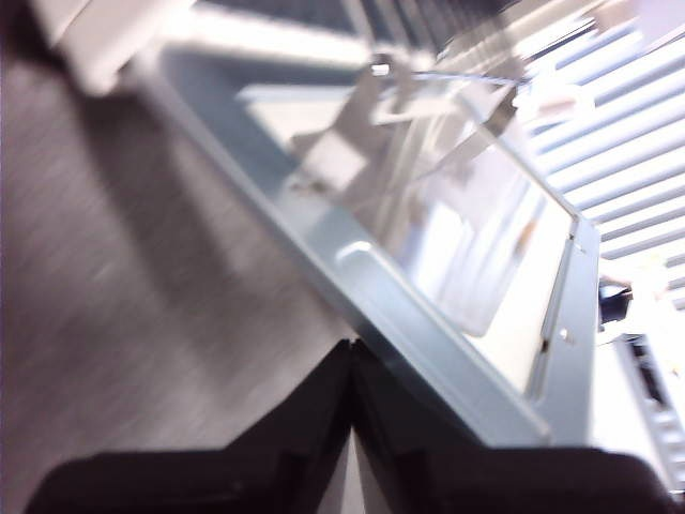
Q: the depth at pixel (139, 172)? Tell me briefly.
A: Maybe 18.3 centimetres.
Q: How far back from the lens is pixel (166, 199)? Answer in a sentence.
A: Pixel (166, 199) sits about 18.9 centimetres away.
Q: Pixel (106, 302) closer than pixel (304, 73)?
A: yep
Q: Compute the depth of pixel (193, 47) in camera coordinates. Tell me briefly.
A: Roughly 14.2 centimetres.
Q: Depth check: which is nearer the camera, pixel (5, 493) or pixel (30, 245)? Answer in a sentence.
A: The nearer one is pixel (5, 493).
